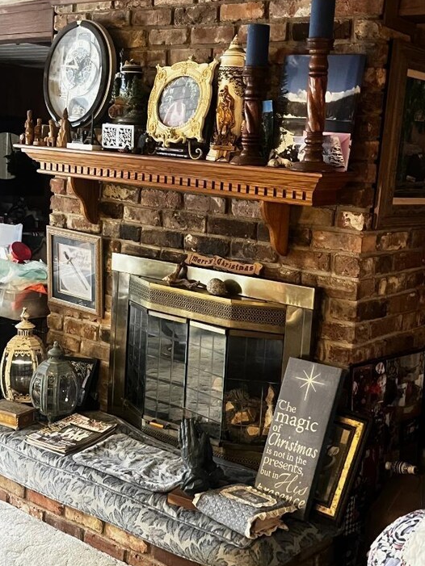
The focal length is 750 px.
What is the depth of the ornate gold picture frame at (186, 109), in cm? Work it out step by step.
Edge pixels: (183, 61), (167, 148)
Physical size ≈ 34.6 cm
Size in pixels = sqrt((183 - 167)^2 + (148 - 61)^2) = 88 px
Depth = focal length * physical size / size in pixels = 750 * 34.6 / 88 = 294.9 cm
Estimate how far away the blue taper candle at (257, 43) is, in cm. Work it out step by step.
Edge pixels: (258, 23), (255, 67)
Physical size ≈ 15.2 cm
Size in pixels = sqrt((258 - 255)^2 + (67 - 23)^2) = 44 px
Depth = focal length * physical size / size in pixels = 750 * 15.2 / 44 = 259.1 cm
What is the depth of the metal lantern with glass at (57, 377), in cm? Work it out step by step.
Edge pixels: (54, 342), (54, 421)
Physical size ≈ 34.0 cm
Size in pixels = 421 - 342 = 79 px
Depth = focal length * physical size / size in pixels = 750 * 34.0 / 79 = 322.8 cm
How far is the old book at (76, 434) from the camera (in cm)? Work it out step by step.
Edge pixels: (26, 440), (116, 423)
Physical size ≈ 38.2 cm
Size in pixels = sqrt((116 - 26)^2 + (440 - 423)^2) = 92 px
Depth = focal length * physical size / size in pixels = 750 * 38.2 / 92 = 311.4 cm
